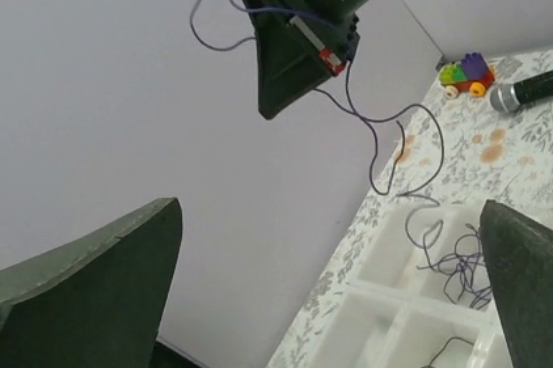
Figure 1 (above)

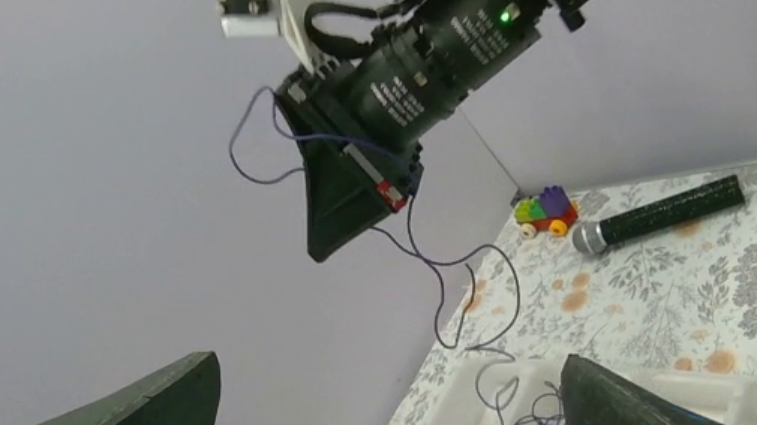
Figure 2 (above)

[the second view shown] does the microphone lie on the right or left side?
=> right
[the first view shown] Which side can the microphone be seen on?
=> right
